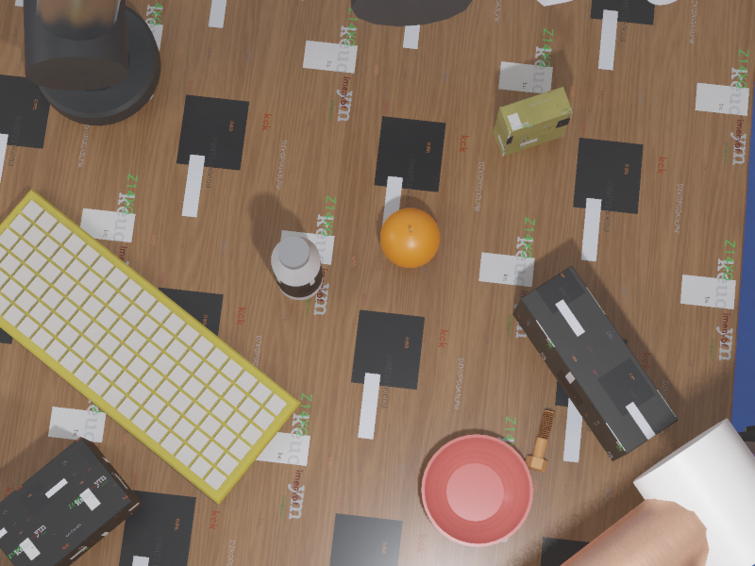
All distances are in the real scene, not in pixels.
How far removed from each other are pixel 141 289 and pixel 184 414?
0.447 ft

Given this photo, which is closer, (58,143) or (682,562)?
(682,562)

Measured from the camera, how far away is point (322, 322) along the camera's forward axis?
1.57m

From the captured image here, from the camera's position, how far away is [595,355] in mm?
1470

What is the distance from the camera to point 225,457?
5.005ft

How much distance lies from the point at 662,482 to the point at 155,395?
1.836 ft

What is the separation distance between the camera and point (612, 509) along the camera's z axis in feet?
5.03

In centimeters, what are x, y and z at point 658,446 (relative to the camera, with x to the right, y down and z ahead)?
(28.4, 16.6, 154.5)

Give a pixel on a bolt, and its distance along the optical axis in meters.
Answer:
(541, 444), 1.530 meters

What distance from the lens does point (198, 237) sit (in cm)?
158.6

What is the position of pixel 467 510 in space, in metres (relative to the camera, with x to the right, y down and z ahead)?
(0.090, 0.228, 1.529)

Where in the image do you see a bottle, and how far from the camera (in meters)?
(297, 267), 1.455 meters

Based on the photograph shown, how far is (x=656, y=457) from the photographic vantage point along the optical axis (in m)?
1.54

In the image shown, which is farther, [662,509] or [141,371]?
[141,371]

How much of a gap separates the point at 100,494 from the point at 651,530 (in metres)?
0.55

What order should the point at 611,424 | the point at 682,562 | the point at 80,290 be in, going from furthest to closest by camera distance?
the point at 80,290 → the point at 611,424 → the point at 682,562

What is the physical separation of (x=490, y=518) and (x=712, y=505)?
37.2 cm

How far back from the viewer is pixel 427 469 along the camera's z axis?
59.23 inches

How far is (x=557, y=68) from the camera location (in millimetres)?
1621
